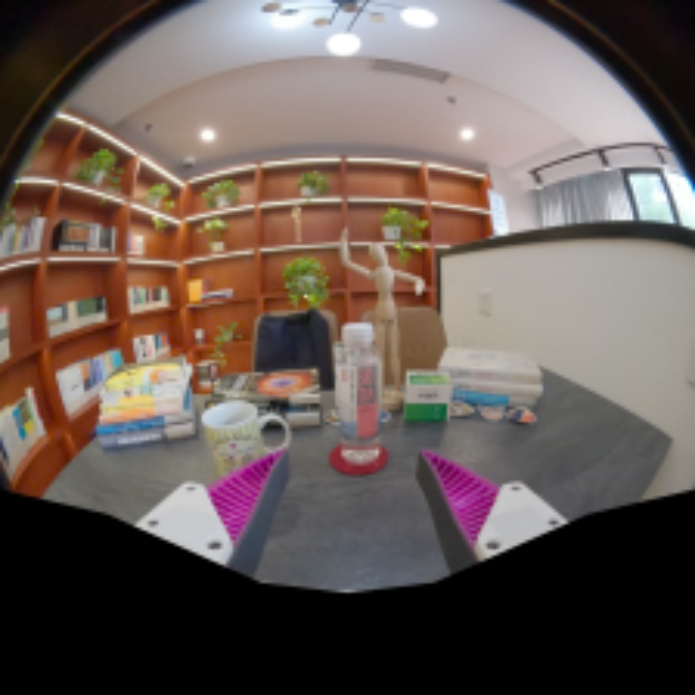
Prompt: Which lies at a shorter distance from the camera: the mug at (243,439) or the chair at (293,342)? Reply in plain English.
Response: The mug, by the look of it.

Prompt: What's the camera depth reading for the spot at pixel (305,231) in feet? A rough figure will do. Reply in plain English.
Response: 7 ft from the camera.

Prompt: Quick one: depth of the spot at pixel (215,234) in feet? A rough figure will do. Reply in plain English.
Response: Roughly 7 ft from the viewpoint.

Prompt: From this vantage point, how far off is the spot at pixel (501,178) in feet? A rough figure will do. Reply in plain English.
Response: Depth: 7 ft.

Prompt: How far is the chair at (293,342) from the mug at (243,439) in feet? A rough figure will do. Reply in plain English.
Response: 3 ft

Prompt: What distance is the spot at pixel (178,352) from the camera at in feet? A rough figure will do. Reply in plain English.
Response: Its depth is about 7 ft.

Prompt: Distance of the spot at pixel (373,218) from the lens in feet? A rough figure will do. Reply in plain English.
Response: Its depth is about 7 ft.

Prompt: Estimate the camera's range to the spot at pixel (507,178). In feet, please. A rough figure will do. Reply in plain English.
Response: About 7 ft.

